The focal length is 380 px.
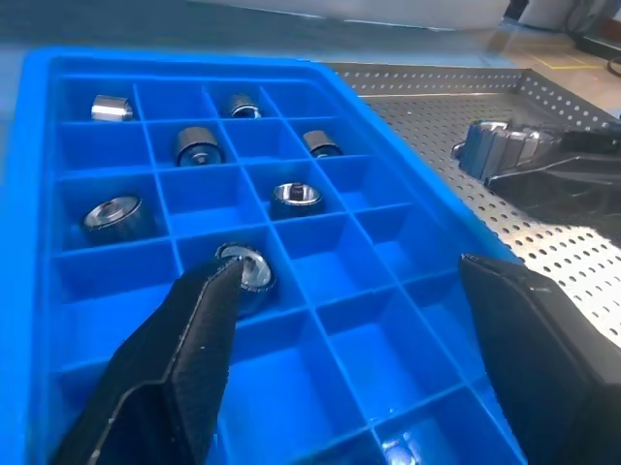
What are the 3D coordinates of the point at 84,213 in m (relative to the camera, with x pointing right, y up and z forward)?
(-0.128, 0.012, 0.210)

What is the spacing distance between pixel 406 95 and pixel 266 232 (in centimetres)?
38.0

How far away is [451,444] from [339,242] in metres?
0.123

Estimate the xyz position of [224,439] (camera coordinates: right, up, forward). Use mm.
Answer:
(-31, -70, 129)

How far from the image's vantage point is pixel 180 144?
0.252 metres

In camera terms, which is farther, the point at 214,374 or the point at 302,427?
the point at 302,427

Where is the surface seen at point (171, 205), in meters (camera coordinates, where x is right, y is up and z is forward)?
(-0.089, 0.018, 0.236)

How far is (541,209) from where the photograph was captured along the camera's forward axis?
143 millimetres

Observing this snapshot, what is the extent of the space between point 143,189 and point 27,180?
0.057 meters

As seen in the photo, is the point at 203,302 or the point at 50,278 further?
the point at 50,278

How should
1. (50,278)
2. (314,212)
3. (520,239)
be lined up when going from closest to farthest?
(50,278) → (314,212) → (520,239)

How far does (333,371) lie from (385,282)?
62mm

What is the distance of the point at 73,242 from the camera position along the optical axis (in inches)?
7.90

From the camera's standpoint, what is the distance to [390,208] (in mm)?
243

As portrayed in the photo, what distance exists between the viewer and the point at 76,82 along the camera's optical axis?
10.38 inches

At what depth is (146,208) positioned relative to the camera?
0.208 m

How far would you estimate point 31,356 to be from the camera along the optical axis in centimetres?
11.7

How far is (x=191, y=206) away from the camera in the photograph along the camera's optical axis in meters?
0.243

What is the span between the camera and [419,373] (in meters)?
0.186

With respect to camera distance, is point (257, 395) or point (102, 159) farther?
point (102, 159)

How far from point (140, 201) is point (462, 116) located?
427 mm

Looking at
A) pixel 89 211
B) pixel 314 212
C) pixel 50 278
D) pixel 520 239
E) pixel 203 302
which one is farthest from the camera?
pixel 520 239

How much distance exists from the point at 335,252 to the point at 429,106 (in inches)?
13.25
